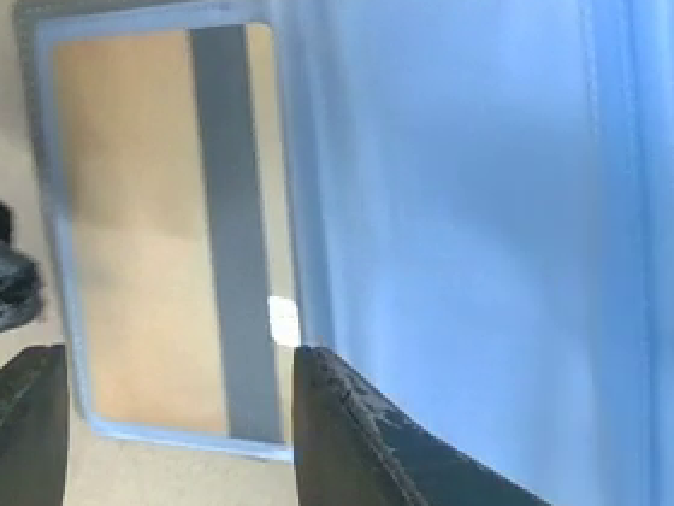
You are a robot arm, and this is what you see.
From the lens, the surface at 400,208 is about 0.19 meters away.
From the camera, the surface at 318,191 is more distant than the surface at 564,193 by 0.03 meters.
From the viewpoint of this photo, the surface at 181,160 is 0.22 meters away.
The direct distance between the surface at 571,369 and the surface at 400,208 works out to 0.04 meters.
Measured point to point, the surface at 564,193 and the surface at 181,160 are 0.09 meters apart.
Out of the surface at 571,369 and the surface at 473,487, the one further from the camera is the surface at 571,369.
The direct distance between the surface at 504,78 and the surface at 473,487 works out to 0.09 meters.
